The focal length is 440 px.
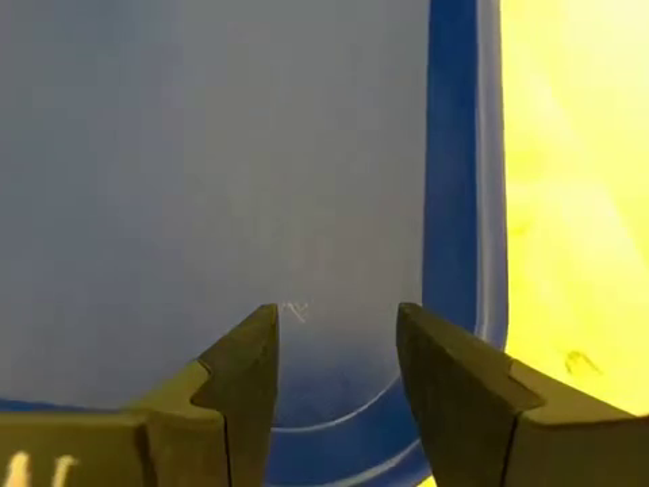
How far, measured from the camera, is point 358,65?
17.9 cm

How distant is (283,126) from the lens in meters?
0.17

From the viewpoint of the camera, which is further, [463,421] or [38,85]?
[38,85]

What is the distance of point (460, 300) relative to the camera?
151 mm

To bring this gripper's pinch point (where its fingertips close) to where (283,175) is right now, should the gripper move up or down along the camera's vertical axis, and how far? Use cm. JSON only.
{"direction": "up", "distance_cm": 4.5}

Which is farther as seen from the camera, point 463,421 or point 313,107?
point 313,107

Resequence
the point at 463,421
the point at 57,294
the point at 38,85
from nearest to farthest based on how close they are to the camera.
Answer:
1. the point at 463,421
2. the point at 57,294
3. the point at 38,85

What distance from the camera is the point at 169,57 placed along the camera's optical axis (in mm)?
173

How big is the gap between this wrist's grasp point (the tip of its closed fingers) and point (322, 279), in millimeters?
43

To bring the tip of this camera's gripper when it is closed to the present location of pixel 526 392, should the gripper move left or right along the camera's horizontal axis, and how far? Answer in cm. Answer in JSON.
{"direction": "right", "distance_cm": 2.6}

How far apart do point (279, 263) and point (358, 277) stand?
2.8 cm

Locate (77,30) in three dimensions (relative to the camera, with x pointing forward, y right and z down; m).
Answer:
(0.173, -0.102, -0.088)

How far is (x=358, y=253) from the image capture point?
0.16 m

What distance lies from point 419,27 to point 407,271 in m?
0.11

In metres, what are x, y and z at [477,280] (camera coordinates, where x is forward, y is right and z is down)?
(0.153, 0.052, 0.013)

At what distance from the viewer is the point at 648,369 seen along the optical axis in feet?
0.51

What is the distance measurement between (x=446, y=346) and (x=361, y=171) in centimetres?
9.7

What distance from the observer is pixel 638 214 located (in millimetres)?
173

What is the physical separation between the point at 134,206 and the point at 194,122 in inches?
1.56

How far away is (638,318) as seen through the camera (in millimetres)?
161

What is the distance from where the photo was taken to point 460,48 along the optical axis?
18.0 centimetres

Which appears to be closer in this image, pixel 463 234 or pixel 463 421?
pixel 463 421

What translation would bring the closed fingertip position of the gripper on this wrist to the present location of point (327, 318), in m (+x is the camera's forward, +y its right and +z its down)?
(0.039, -0.002, 0.006)

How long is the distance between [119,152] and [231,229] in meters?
0.05

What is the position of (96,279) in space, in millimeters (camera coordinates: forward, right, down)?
(145, -78, 12)

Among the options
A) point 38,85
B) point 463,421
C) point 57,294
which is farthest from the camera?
point 38,85
